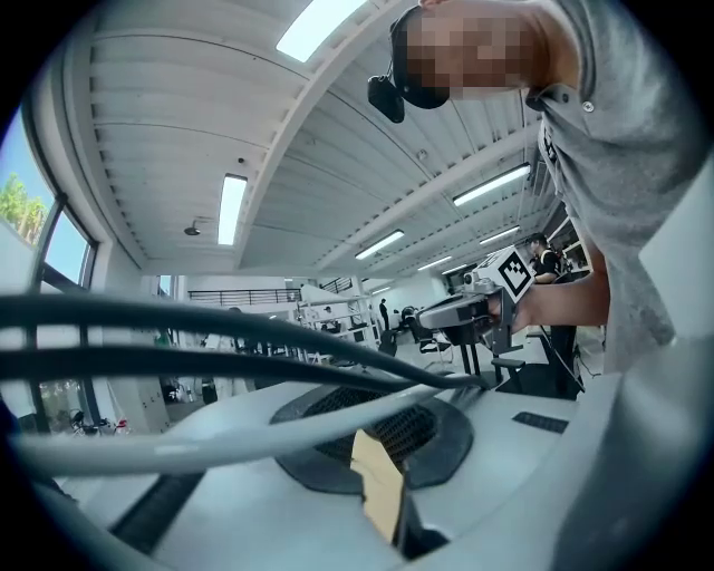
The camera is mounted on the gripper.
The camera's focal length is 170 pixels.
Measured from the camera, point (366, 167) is 1.72 m away.
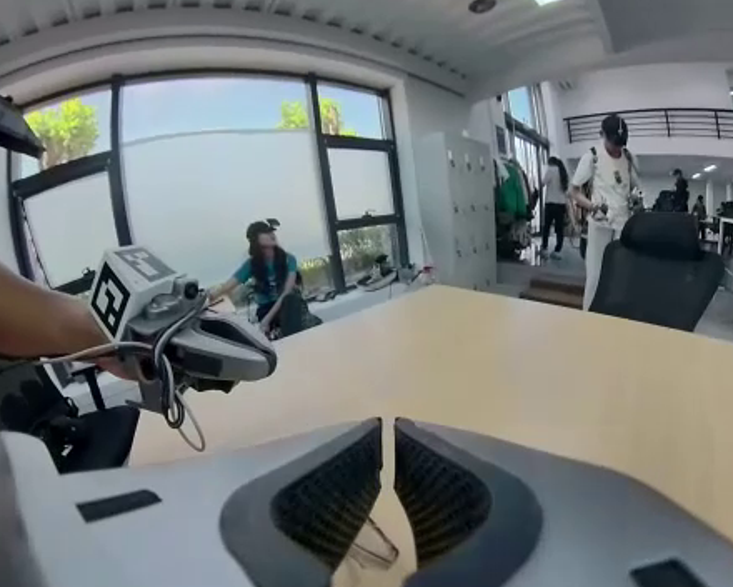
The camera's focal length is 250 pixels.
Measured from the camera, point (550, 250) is 3.24 m away.
